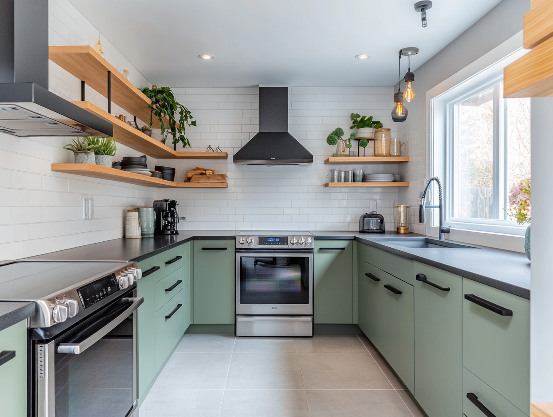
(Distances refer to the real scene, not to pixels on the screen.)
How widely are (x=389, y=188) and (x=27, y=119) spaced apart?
134 inches

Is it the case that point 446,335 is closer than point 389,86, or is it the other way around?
point 446,335

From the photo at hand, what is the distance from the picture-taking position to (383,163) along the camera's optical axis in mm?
4062

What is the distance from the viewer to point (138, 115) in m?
3.36

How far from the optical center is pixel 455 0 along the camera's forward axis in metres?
2.29

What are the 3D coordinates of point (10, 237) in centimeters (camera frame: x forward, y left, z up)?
(184, 131, -14)

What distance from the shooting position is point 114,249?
232 cm

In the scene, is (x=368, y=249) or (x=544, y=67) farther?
(x=368, y=249)

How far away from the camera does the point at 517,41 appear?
7.07 feet

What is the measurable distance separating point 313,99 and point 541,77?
381 cm

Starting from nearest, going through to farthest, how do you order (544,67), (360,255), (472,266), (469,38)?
(544,67), (472,266), (469,38), (360,255)

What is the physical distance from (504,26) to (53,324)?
2783 mm

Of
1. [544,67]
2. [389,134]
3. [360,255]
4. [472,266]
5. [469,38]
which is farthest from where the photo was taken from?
[389,134]

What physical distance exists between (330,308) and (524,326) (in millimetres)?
2307

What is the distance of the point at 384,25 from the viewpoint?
105 inches

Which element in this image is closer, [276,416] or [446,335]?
[446,335]

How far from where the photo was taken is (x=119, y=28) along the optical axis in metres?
2.69

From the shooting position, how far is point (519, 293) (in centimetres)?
119

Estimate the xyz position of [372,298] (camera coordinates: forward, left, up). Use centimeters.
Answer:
(294, -76, -71)

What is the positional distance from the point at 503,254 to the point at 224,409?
5.93 feet

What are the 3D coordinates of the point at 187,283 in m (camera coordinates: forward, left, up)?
(3.26, 0.78, -0.65)

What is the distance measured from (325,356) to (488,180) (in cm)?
179

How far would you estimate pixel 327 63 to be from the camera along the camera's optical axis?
3.38 metres
